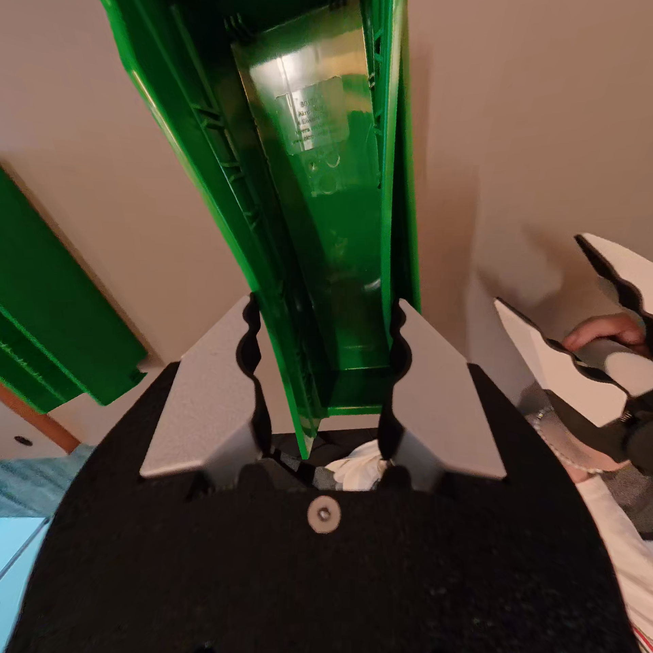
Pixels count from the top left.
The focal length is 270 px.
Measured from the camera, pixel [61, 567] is 4.7 cm away.
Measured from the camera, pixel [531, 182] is 24.2 cm away.
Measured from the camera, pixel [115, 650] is 3.6 cm away.
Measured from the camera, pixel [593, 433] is 17.3 cm away.
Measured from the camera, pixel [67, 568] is 4.6 cm away.
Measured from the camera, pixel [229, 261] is 31.7 cm away.
